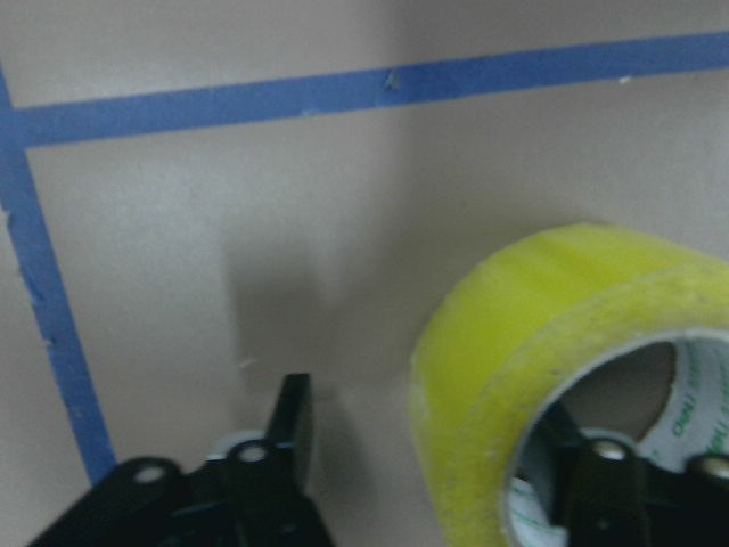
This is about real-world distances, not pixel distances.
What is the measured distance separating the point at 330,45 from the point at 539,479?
120mm

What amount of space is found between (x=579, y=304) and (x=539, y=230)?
1.88 inches

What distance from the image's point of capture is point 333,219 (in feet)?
0.496

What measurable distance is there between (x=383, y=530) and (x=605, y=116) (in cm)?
15.3

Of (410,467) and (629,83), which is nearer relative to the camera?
(629,83)

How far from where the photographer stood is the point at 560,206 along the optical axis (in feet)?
0.522

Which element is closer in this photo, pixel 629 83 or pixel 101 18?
pixel 101 18

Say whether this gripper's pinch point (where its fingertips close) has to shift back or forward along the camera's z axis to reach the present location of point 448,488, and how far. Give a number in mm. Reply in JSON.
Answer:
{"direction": "back", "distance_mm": 32}

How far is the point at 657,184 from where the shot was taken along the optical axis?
0.528ft

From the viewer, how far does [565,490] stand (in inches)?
4.41

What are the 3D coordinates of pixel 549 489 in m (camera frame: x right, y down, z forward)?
(0.039, 0.049, 0.119)

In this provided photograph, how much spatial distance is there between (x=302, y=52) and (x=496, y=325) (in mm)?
85

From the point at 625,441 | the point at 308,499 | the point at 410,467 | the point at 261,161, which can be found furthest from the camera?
the point at 410,467

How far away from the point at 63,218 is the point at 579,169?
0.145 meters

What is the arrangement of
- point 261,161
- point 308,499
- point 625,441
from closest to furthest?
1. point 308,499
2. point 625,441
3. point 261,161

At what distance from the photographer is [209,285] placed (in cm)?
15.2

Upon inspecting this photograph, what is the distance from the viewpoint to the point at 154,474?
0.332 feet

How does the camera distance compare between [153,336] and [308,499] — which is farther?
[153,336]

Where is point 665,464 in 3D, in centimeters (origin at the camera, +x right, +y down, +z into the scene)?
(10.0, 6.6, 18.2)

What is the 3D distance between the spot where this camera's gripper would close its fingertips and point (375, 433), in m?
0.024

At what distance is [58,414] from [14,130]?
82 millimetres

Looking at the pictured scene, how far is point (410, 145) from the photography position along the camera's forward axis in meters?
0.148

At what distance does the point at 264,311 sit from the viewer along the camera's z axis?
0.515 feet

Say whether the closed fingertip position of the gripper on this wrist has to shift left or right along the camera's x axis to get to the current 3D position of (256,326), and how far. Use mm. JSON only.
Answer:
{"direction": "left", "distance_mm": 46}

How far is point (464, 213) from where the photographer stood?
0.511 feet

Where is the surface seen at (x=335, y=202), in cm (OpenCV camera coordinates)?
(-1.1, -2.0, 15.0)

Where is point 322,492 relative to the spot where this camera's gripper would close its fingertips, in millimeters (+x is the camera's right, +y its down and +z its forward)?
(-29, 36, 19)
